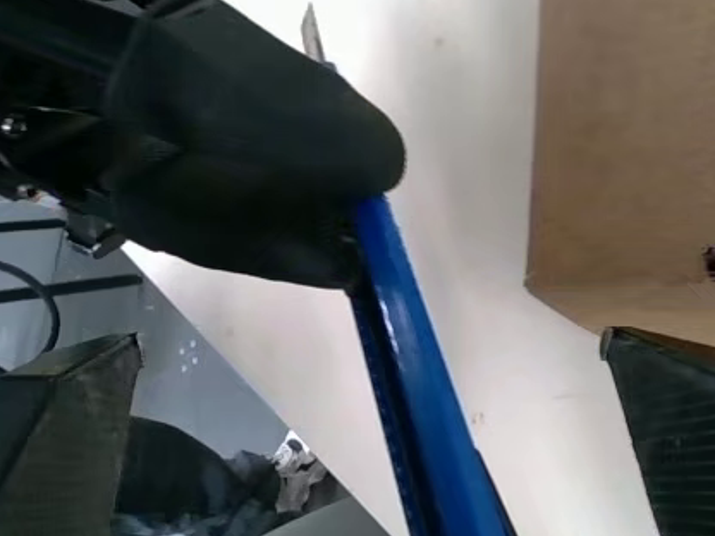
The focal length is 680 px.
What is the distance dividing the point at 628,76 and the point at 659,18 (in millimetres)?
11

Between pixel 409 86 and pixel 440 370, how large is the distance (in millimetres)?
164

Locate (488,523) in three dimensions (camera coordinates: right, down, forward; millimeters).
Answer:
(16, 31, 81)

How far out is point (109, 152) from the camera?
0.122 meters

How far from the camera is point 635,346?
0.314ft

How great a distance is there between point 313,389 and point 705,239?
0.152m

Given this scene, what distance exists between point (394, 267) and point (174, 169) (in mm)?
42

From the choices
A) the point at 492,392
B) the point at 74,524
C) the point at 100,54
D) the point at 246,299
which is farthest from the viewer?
the point at 246,299

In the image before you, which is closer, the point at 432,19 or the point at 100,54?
the point at 100,54

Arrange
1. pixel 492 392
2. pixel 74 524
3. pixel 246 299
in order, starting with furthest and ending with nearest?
pixel 246 299 → pixel 492 392 → pixel 74 524

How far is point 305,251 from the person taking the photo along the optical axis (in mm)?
123

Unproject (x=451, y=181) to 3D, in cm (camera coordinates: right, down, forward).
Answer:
(3.0, -2.8, 21.9)

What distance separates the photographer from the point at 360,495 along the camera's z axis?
0.206m

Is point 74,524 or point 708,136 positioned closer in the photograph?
point 74,524

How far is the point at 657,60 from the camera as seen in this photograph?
122mm

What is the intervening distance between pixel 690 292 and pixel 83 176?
11.1cm

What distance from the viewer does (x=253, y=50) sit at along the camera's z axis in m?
0.109

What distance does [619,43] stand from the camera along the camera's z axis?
0.127 metres

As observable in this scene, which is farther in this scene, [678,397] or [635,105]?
[635,105]

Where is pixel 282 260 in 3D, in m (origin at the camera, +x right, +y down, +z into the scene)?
(-0.014, -0.001, 0.125)

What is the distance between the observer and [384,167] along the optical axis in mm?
114

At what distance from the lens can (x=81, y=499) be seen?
7.6 centimetres

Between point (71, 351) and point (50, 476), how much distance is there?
0.022 m
